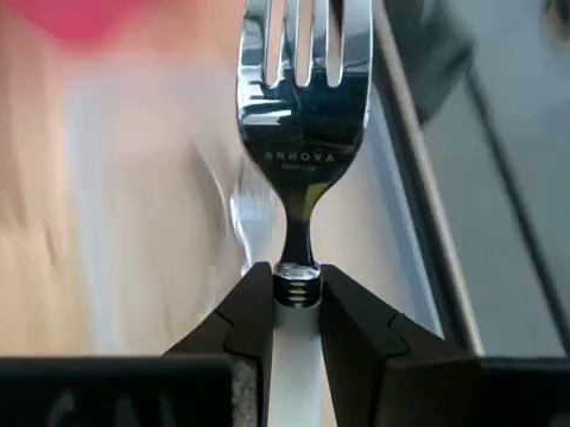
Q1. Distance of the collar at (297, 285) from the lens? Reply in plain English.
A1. Along the camera's viewing axis, the collar at (297, 285) is 0.094 m out.

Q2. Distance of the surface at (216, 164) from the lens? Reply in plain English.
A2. Along the camera's viewing axis, the surface at (216, 164) is 0.208 m out.

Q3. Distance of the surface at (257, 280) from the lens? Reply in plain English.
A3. Along the camera's viewing axis, the surface at (257, 280) is 0.091 m out.

